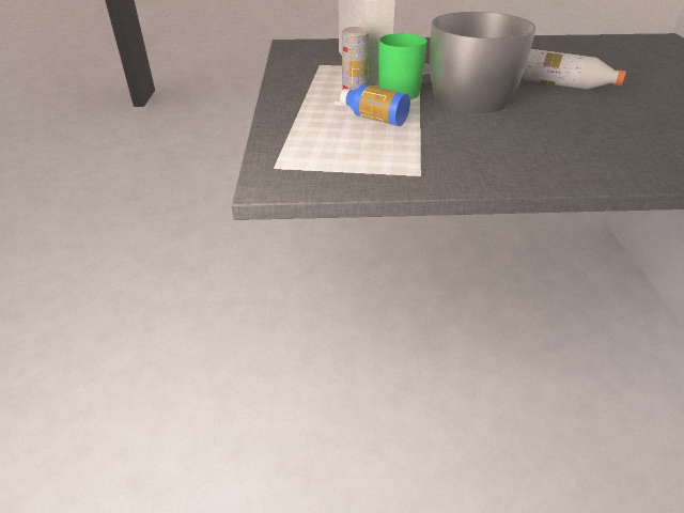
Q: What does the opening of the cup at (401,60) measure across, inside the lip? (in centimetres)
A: 9 cm
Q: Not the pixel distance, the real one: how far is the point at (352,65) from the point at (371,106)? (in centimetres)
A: 12 cm
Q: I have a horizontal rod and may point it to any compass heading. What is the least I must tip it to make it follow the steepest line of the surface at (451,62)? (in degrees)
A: 86 degrees
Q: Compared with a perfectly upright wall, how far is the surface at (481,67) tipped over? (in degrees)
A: 4 degrees
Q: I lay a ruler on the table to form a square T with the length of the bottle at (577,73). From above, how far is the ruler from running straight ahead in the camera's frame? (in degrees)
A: 27 degrees
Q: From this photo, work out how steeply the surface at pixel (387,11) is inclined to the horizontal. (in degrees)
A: 90 degrees
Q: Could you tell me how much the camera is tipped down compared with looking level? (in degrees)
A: 38 degrees
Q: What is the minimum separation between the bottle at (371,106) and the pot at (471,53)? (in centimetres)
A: 9 cm
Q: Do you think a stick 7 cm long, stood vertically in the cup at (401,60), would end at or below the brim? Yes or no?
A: Yes
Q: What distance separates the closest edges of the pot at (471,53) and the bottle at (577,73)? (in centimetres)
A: 6 cm
